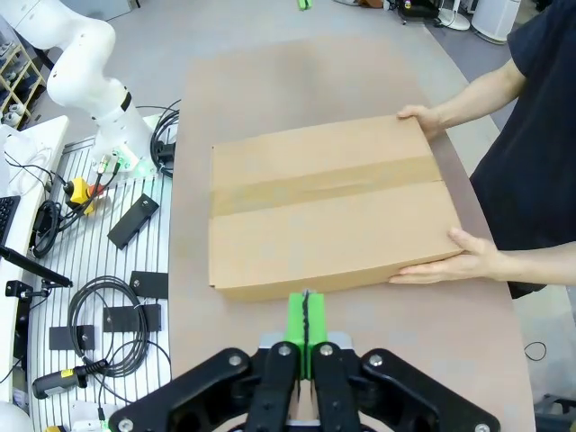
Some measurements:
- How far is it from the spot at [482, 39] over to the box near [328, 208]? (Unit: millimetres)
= 2998
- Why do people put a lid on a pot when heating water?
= A lid keeps heat from escaping, so the water boils sooner.
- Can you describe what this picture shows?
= A person in a dark shirt holds a taped cardboard box on a brown work surface, with a white robot arm and coiled cables to the left and a black and green gripper at the bottom.
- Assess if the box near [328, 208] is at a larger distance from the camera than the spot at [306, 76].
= No.
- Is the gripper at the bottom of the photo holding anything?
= No, it doesn't seem to be.
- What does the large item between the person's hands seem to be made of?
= Brown cardboard
